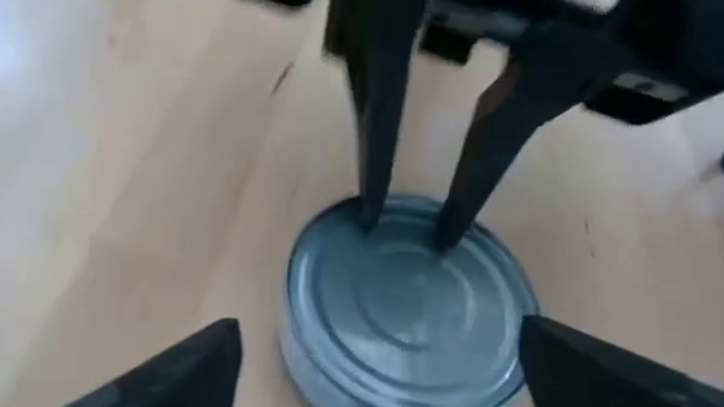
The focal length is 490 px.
Please check if the fingers are aligned to the tuna tin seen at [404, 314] within 0.04 meters.
yep
From the fingertips, how far forward (along the gripper axis) is the tuna tin? Answer in a sentence.
Depth-wise, along the approach, the tuna tin lies in front of the fingers by 0.053 meters.
